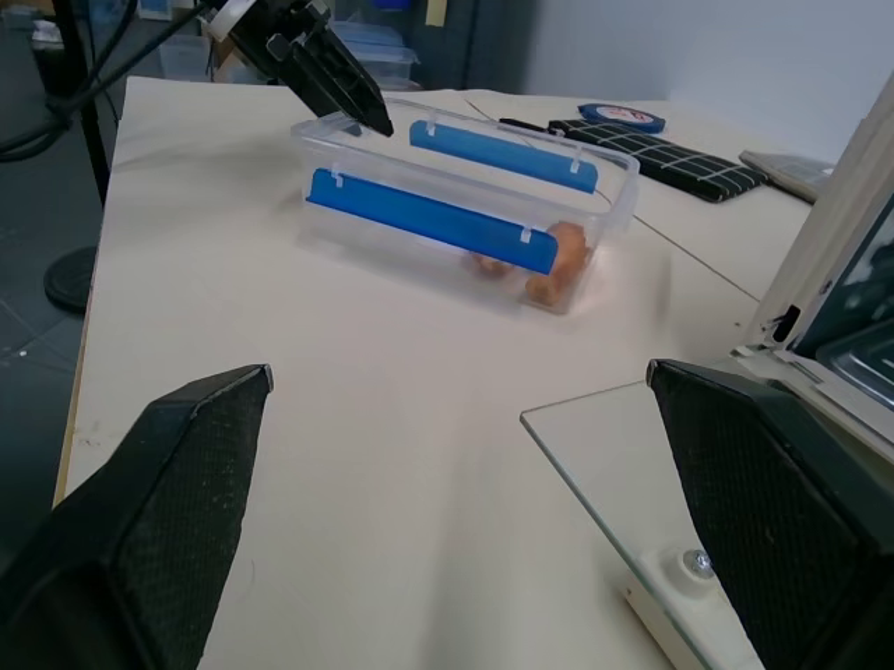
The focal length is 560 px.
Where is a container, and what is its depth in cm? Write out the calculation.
Location: (492, 210)
Opposite edges: (305, 167), (608, 239)
Size in pixels = √((608 - 305)² + (239 - 167)²) = 311 px
Actual size ≈ 18.2 cm
Distance from the camera = focal length · actual size / size in pixels = 560 · 18.2 / 311 = 32.8 cm
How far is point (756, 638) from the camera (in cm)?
7.0
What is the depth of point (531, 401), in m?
0.26
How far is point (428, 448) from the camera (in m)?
0.23
